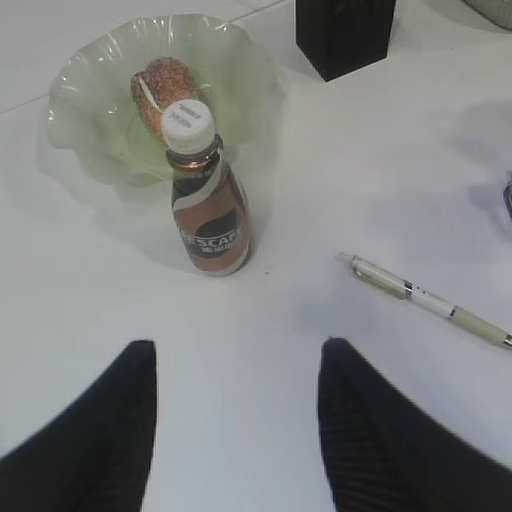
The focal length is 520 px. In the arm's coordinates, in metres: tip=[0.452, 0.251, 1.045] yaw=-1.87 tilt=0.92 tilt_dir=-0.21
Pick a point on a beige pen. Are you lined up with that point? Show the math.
Beige pen: pixel (371, 274)
Where the gripper would land, going straight down: (275, 500)
Error right in the picture ≈ 0.083 m
Error up in the picture ≈ 0.159 m
Picture right, in the arm's axes = (cos(yaw), sin(yaw)) = (cos(-1.87), sin(-1.87)) = (-0.295, -0.956)
Picture up, in the arm's axes = (-sin(yaw), cos(yaw)) = (0.956, -0.295)
Move = error right × picture right + error up × picture up = 0.083 × (-0.295, -0.956) + 0.159 × (0.956, -0.295) = (0.128, -0.126) m
Target = tip + move = (0.452, 0.251) + (0.128, -0.126) = (0.580, 0.125) m
Length of the move = √(0.128² + (-0.126)²) = 0.180 m
Lined up (within 0.02 m)? 0.180 ≥ 0.02, so no
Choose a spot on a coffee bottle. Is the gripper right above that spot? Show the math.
Coffee bottle: pixel (208, 196)
Where the gripper would land, going straight down: (275, 500)
Error right in the picture ≈ -0.035 m
Error up in the picture ≈ 0.173 m
Picture right, in the arm's axes = (cos(yaw), sin(yaw)) = (cos(-1.87), sin(-1.87)) = (-0.295, -0.956)
Picture up, in the arm's axes = (-sin(yaw), cos(yaw)) = (0.956, -0.295)
Move = error right × picture right + error up × picture up = -0.035 × (-0.295, -0.956) + 0.173 × (0.956, -0.295) = (0.176, -0.018) m
Target = tip + move = (0.452, 0.251) + (0.176, -0.018) = (0.628, 0.233) m
Length of the move = √(0.176² + (-0.018)²) = 0.177 m
Lined up (within 0.02 m)? 0.177 ≥ 0.02, so no
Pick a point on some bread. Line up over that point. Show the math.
Bread: pixel (165, 82)
Where the gripper would land, going straight down: (275, 500)
Error right in the picture ≈ -0.085 m
Error up in the picture ≈ 0.336 m
Picture right, in the arm's axes = (cos(yaw), sin(yaw)) = (cos(-1.87), sin(-1.87)) = (-0.295, -0.956)
Picture up, in the arm's axes = (-sin(yaw), cos(yaw)) = (0.956, -0.295)
Move = error right × picture right + error up × picture up = -0.085 × (-0.295, -0.956) + 0.336 × (0.956, -0.295) = (0.346, -0.018) m
Target = tip + move = (0.452, 0.251) + (0.346, -0.018) = (0.798, 0.233) m
Length of the move = √(0.346² + (-0.018)²) = 0.346 m
Lined up already (within 0.02 m)? 0.346 ≥ 0.02, so no
